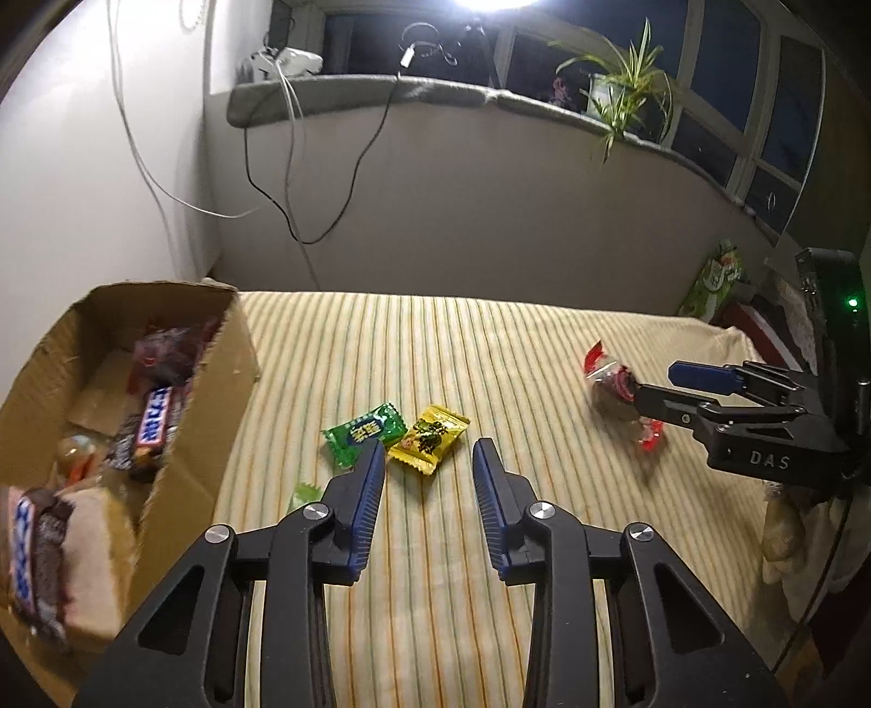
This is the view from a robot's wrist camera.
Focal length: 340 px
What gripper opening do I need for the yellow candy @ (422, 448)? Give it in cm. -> 2.3
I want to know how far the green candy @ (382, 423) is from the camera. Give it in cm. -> 18.6
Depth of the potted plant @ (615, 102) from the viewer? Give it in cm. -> 37.1
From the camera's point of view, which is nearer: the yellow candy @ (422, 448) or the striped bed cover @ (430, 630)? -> striped bed cover
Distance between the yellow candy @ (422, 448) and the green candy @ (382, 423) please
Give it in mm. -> 28
